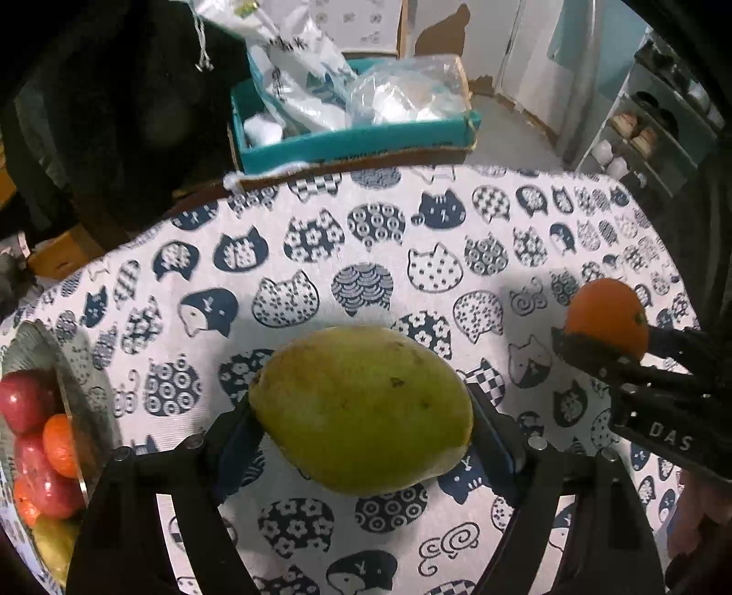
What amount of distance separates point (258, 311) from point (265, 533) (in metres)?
0.130

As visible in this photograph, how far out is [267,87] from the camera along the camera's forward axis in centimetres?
27.5

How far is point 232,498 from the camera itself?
110 millimetres

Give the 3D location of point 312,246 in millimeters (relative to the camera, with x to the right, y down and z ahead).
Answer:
(-35, -43, 185)

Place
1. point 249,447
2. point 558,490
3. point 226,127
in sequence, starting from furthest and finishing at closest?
point 226,127 → point 249,447 → point 558,490

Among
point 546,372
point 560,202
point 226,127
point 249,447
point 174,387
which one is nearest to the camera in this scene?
point 249,447

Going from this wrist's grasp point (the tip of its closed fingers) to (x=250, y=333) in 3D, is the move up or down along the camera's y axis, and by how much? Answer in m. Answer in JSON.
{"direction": "up", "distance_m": 0.020}

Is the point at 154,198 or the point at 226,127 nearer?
the point at 226,127

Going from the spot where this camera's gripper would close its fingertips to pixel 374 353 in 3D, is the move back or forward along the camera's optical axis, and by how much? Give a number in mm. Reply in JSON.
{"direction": "back", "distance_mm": 52}

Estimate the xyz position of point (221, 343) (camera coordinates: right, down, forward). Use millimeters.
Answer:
(-84, 20, 150)

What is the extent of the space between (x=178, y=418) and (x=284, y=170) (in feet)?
0.929

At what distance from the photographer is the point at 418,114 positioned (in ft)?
1.082

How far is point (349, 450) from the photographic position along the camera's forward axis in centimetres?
6.7

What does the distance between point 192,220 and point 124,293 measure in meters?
0.077

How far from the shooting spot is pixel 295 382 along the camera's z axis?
0.245 ft

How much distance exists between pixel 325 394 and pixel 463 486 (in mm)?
126

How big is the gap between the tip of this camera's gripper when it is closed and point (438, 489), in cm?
8.1

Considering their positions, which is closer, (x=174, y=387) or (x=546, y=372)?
(x=174, y=387)

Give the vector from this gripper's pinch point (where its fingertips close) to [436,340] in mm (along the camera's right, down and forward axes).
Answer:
(46, -15, 43)

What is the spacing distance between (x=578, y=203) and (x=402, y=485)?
32.6 cm

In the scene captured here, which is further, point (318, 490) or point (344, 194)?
point (344, 194)

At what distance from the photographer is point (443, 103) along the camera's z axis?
0.321 meters

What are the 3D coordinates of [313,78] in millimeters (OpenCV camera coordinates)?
(-67, -309, 279)

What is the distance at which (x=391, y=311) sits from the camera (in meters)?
0.178

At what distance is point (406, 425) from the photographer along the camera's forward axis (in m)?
0.068

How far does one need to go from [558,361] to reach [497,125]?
1.376 meters

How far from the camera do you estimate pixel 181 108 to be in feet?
0.934
